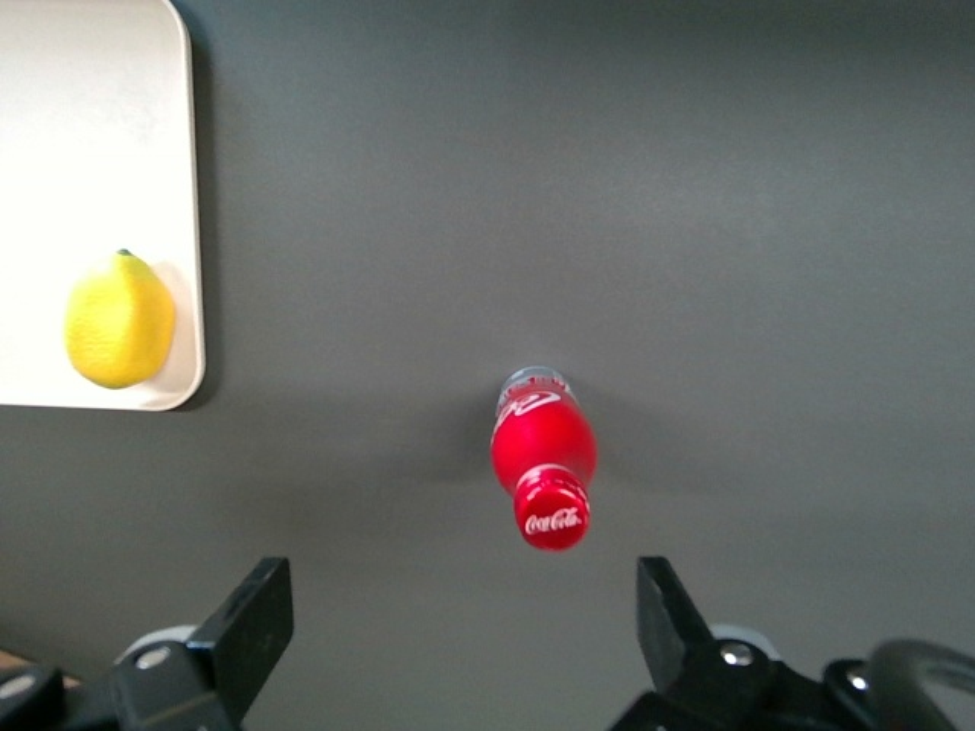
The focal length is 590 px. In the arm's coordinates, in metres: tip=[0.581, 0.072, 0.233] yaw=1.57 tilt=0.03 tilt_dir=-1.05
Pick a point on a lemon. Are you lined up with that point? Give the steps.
Lemon: at (118, 320)
Spot straight below the gripper: (490, 396)
Error right in the picture ≈ -0.217 m
Error up in the picture ≈ 0.057 m
Picture right, in the arm's axes = (cos(yaw), sin(yaw)) = (cos(1.57), sin(1.57)) = (0.001, 1.000)
Picture up, in the arm's axes = (-sin(yaw), cos(yaw)) = (-1.000, 0.001)
Move = error right · picture right + error up · picture up = -0.217 · (0.001, 1.000) + 0.057 · (-1.000, 0.001) = (-0.057, -0.217) m
Goal = tip + move = (0.581, 0.072) + (-0.057, -0.217) = (0.524, -0.145) m
Distance to move = √((-0.057)² + (-0.217)²) = 0.224 m
Lined up (within 0.02 m)? 0.224 ≥ 0.02, so no
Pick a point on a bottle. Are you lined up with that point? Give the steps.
Bottle: at (544, 453)
Spot straight below the gripper: (490, 396)
Error right in the picture ≈ 0.028 m
Error up in the picture ≈ 0.004 m
Picture right, in the arm's axes = (cos(yaw), sin(yaw)) = (cos(1.57), sin(1.57)) = (0.001, 1.000)
Picture up, in the arm's axes = (-sin(yaw), cos(yaw)) = (-1.000, 0.001)
Move = error right · picture right + error up · picture up = 0.028 · (0.001, 1.000) + 0.004 · (-1.000, 0.001) = (-0.004, 0.028) m
Goal = tip + move = (0.581, 0.072) + (-0.004, 0.028) = (0.577, 0.100) m
Distance to move = √((-0.004)² + 0.028²) = 0.028 m
Lined up (within 0.02 m)? 0.028 ≥ 0.02, so no
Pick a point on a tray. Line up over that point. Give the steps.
Tray: at (186, 230)
Spot straight below the gripper: (490, 396)
Error right in the picture ≈ -0.193 m
Error up in the picture ≈ 0.112 m
Picture right, in the arm's axes = (cos(yaw), sin(yaw)) = (cos(1.57), sin(1.57)) = (0.001, 1.000)
Picture up, in the arm's axes = (-sin(yaw), cos(yaw)) = (-1.000, 0.001)
Move = error right · picture right + error up · picture up = -0.193 · (0.001, 1.000) + 0.112 · (-1.000, 0.001) = (-0.112, -0.193) m
Goal = tip + move = (0.581, 0.072) + (-0.112, -0.193) = (0.469, -0.121) m
Distance to move = √((-0.112)² + (-0.193)²) = 0.223 m
Already lined up (within 0.02 m)? 0.223 ≥ 0.02, so no
